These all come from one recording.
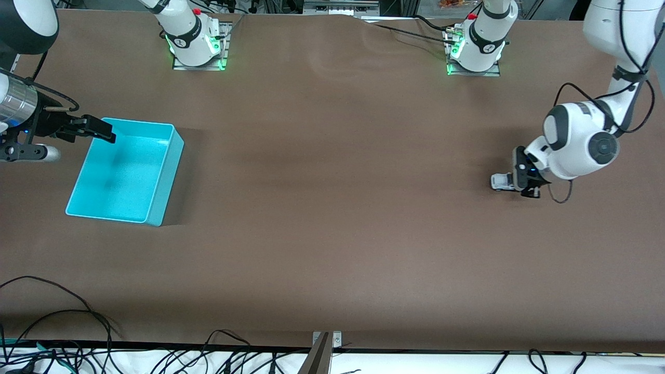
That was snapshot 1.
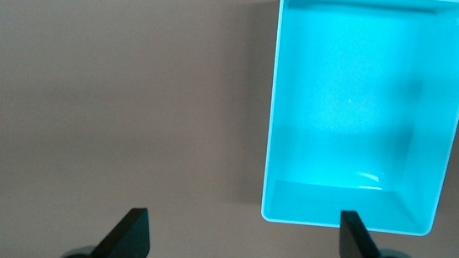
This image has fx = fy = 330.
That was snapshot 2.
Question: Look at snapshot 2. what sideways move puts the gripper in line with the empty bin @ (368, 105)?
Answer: 158 millimetres right, roughly.

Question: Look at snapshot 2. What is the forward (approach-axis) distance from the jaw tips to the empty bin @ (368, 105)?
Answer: About 311 millimetres.

